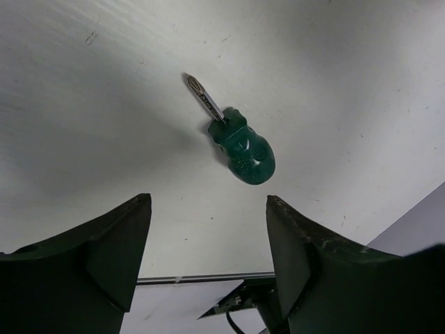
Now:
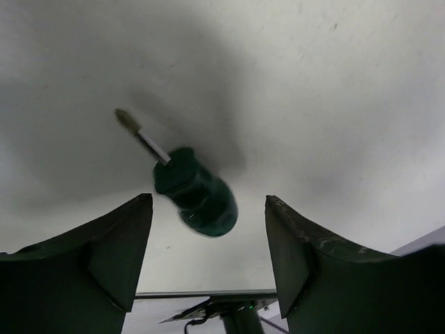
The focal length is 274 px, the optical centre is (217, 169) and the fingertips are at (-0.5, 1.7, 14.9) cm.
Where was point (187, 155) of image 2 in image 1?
[235, 112]
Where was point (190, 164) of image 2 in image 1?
[238, 119]
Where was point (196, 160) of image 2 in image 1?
[242, 116]
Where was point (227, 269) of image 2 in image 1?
[258, 243]
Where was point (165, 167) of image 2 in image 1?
[220, 124]
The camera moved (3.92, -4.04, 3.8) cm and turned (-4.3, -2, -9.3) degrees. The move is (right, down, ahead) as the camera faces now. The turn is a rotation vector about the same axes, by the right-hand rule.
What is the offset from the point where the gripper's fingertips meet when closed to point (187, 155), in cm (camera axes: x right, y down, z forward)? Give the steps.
Match in image 1: (235, 112)
Lens distortion: small
With the camera's turn undone = (235, 112) rotated by (4.3, 2, 9.3) degrees = (256, 95)
Disparity in x = 256 − 187 = 69 px
Pixels from centre = 256 − 217 = 39 px
Depth = (focal length × move right − pixels from centre × move ahead) ÷ disparity = (274 × 3.92 − 39 × 3.8) ÷ 69 = (1074.08 − 148.2) ÷ 69 = 925.88 ÷ 69 = 13.4 cm
Right of the camera = (x − centre x) × depth ÷ focal length = (187 − 217) × 13.4 ÷ 274 = -1.5 cm
Down from the camera = (y − centre y) × depth ÷ focal length = (155 − 169) × 13.4 ÷ 274 = -0.7 cm
From the fingertips = (right, down, depth) − fingertips = (-1.5, -0.7, 13.4) − (-0.5, 1.7, 14.9) = (-1.0, -2.4, -1.5) cm
Would the fingertips close on that exact spot? no
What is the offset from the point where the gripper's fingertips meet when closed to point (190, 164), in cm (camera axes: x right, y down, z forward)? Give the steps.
Match in image 1: (238, 119)
Lens distortion: small
With the camera's turn undone = (238, 119) rotated by (4.3, 2, 9.3) degrees = (258, 102)
Disparity in x = 258 − 190 = 68 px
Pixels from centre = 258 − 217 = 41 px
Depth = (focal length × move right − pixels from centre × move ahead) ÷ disparity = (274 × 3.92 − 41 × 3.8) ÷ 68 = (1074.08 − 155.8) ÷ 68 = 918.28 ÷ 68 = 13.5 cm
Right of the camera = (x − centre x) × depth ÷ focal length = (190 − 217) × 13.5 ÷ 274 = -1.3 cm
Down from the camera = (y − centre y) × depth ÷ focal length = (164 − 169) × 13.5 ÷ 274 = -0.2 cm
From the fingertips = (right, down, depth) − fingertips = (-1.3, -0.2, 13.5) − (-0.5, 1.7, 14.9) = (-0.8, -1.9, -1.4) cm
Would the fingertips close on that exact spot? no
